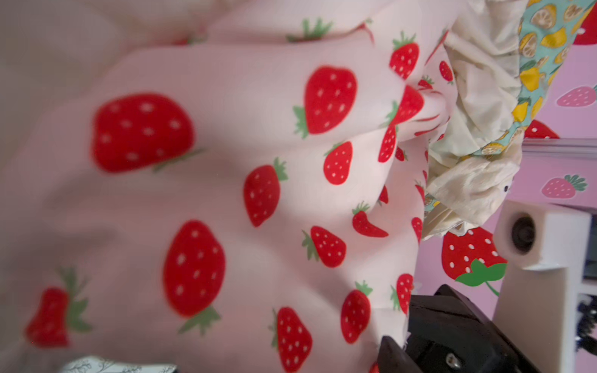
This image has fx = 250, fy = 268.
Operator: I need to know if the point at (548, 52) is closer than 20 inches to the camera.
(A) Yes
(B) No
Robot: A
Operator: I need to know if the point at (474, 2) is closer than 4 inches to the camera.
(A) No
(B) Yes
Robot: A
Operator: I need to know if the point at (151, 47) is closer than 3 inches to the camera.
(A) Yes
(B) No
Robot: A
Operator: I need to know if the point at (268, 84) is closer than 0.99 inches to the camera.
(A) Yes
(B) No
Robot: B
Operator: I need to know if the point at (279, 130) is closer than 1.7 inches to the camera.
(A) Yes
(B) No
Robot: B
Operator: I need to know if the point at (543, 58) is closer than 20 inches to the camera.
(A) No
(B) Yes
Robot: B
